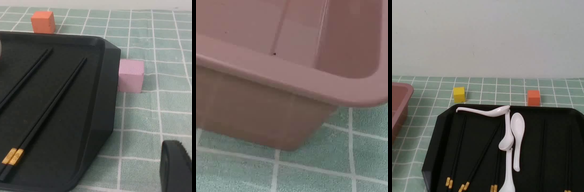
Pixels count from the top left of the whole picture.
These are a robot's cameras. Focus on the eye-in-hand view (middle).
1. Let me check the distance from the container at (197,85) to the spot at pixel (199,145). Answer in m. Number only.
0.05
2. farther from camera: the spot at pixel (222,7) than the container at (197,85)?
yes
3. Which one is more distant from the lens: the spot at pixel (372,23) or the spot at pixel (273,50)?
spot at pixel (273,50)
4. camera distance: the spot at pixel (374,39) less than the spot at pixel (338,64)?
yes
